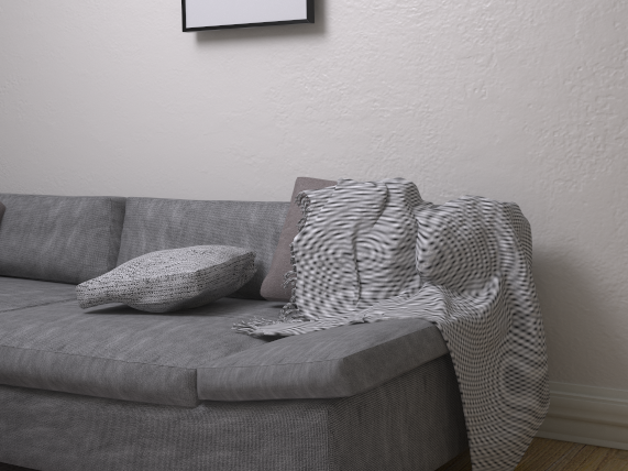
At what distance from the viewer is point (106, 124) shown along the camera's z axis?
4033mm

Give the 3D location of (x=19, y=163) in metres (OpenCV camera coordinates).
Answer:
(-1.25, -0.31, 4.35)

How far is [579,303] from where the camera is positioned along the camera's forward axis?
2935 millimetres

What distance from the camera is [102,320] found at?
9.14 feet

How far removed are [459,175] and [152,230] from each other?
1084 millimetres

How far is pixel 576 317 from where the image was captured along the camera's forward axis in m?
2.94

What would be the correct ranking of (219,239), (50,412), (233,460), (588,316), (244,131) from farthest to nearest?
(244,131) > (219,239) > (588,316) > (50,412) > (233,460)

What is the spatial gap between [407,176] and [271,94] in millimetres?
633

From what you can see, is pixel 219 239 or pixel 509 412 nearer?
pixel 509 412

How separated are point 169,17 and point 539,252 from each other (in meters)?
1.72

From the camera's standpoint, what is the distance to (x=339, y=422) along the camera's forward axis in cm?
211

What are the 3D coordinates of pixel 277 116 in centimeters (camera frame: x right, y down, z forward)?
(-13, -43, 353)

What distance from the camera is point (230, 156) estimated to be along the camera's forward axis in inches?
145

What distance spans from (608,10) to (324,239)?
3.54ft

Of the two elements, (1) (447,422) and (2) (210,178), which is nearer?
(1) (447,422)

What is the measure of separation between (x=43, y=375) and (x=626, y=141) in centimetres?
173

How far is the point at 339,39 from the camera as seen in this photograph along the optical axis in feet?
11.0

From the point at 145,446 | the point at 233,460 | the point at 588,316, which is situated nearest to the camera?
the point at 233,460

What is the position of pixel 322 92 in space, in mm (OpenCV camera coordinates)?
(31, -498, 3413)

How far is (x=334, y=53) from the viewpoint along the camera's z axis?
3.37 meters

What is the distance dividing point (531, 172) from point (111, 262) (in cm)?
154

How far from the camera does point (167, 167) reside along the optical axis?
12.7ft

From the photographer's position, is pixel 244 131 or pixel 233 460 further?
pixel 244 131
